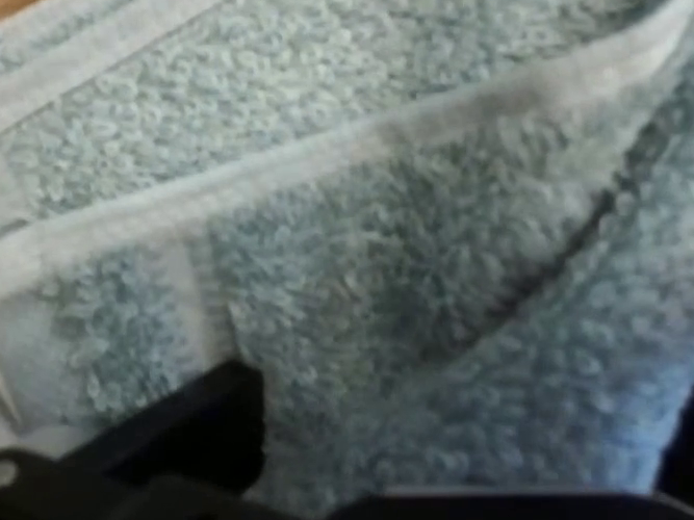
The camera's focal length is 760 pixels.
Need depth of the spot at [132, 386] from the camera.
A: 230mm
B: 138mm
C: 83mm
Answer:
B
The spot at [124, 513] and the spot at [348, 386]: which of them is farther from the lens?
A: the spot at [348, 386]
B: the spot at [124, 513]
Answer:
A
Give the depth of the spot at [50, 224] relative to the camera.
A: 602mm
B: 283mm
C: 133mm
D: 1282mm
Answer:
C
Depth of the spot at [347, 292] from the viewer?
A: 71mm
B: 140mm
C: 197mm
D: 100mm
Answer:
B
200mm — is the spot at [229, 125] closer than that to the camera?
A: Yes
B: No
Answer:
A
